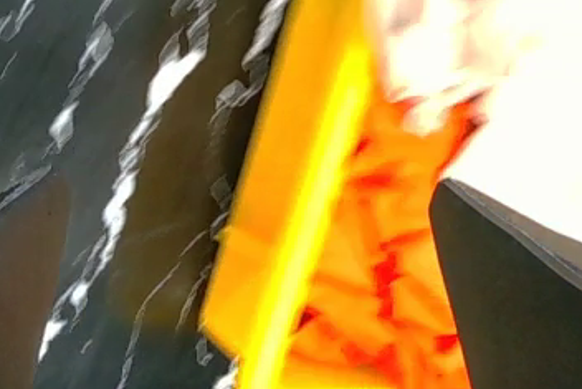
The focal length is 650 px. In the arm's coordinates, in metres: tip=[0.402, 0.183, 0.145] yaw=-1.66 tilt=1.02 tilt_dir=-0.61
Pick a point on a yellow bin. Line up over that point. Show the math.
Yellow bin: at (295, 186)
Going straight down, the gripper lands at: (32, 149)
Offset right in the image ≈ 0.091 m
Offset up in the image ≈ -0.018 m
Image right, in the arm's axes = (cos(yaw), sin(yaw)) = (cos(-1.66), sin(-1.66)) = (-0.089, -0.996)
Image up, in the arm's axes = (-sin(yaw), cos(yaw)) = (0.996, -0.089)
Move = offset right * image right + offset up * image up = 0.091 * (-0.089, -0.996) + (-0.018) * (0.996, -0.089) = (-0.026, -0.089) m
Goal = tip + move = (0.402, 0.183) + (-0.026, -0.089) = (0.376, 0.094) m
Distance to move = sqrt((-0.026)^2 + (-0.089)^2) = 0.093 m
Already lined up (within 0.02 m)? 0.093 >= 0.02, so no
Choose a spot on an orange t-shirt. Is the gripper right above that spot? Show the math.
Orange t-shirt: at (394, 285)
Going straight down, the gripper lands at: (32, 149)
Offset right in the image ≈ 0.154 m
Offset up in the image ≈ -0.073 m
Image right, in the arm's axes = (cos(yaw), sin(yaw)) = (cos(-1.66), sin(-1.66)) = (-0.089, -0.996)
Image up, in the arm's axes = (-sin(yaw), cos(yaw)) = (0.996, -0.089)
Move = offset right * image right + offset up * image up = 0.154 * (-0.089, -0.996) + (-0.073) * (0.996, -0.089) = (-0.086, -0.147) m
Goal = tip + move = (0.402, 0.183) + (-0.086, -0.147) = (0.316, 0.036) m
Distance to move = sqrt((-0.086)^2 + (-0.147)^2) = 0.170 m
Lined up (within 0.02 m)? 0.170 >= 0.02, so no
